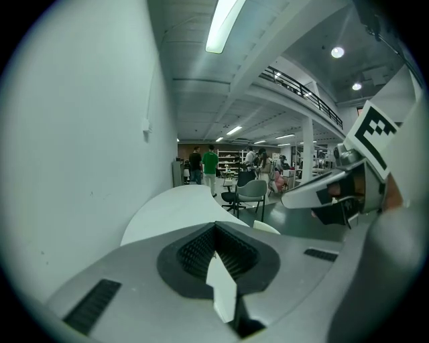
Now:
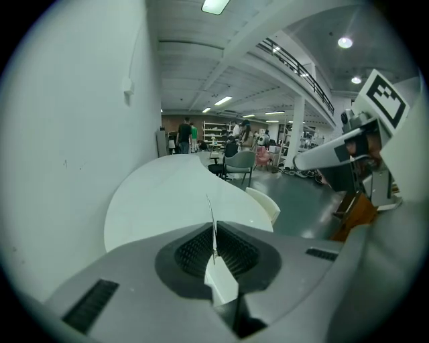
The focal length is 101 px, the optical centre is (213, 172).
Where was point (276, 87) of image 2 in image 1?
[282, 112]
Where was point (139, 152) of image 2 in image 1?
[155, 182]
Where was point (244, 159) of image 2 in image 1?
[256, 188]
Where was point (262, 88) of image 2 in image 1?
[269, 114]
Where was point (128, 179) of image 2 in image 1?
[143, 208]
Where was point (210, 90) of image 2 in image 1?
[221, 121]
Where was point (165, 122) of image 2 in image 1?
[181, 151]
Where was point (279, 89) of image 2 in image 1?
[286, 113]
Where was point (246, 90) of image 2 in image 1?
[254, 118]
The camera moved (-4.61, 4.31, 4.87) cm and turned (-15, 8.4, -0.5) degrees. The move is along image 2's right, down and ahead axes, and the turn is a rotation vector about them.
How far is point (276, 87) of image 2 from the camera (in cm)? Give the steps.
Same point in image 1: (282, 112)
Lens distortion: too large to triangulate
Estimated depth ≈ 234.9 cm
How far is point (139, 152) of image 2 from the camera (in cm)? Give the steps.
Same point in image 1: (155, 182)
Lens distortion: too large to triangulate
Estimated depth ≈ 76.3 cm
